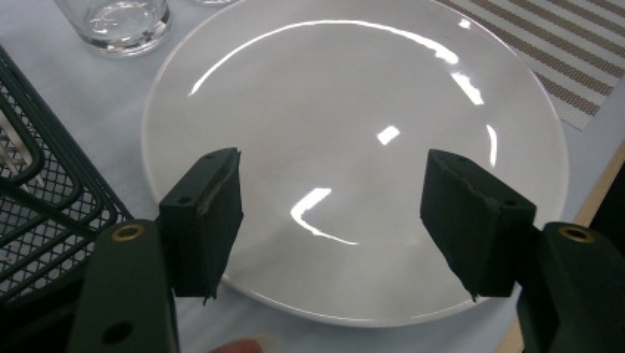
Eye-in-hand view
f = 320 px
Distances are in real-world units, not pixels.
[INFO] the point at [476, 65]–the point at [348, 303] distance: 6.2 inches.
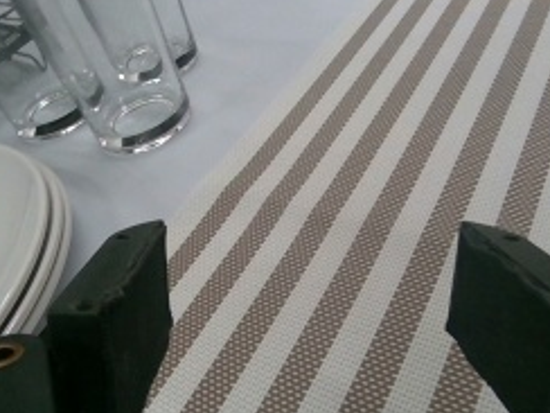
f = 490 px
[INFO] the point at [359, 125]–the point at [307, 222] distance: 2.6 inches.
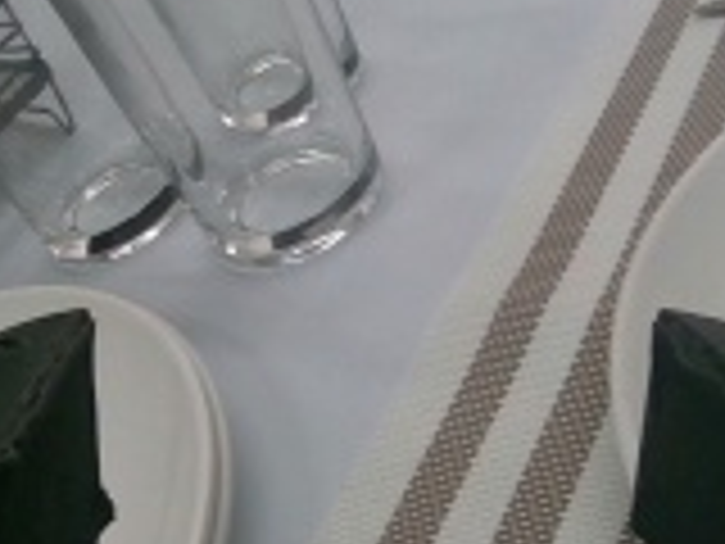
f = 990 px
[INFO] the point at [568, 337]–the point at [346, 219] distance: 3.3 inches.
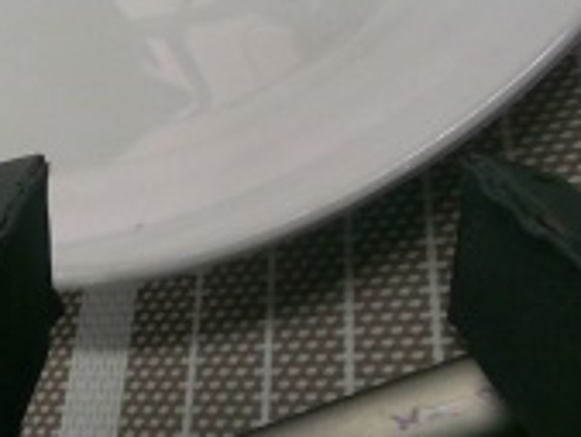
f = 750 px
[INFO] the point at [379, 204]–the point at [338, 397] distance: 1.2 inches.
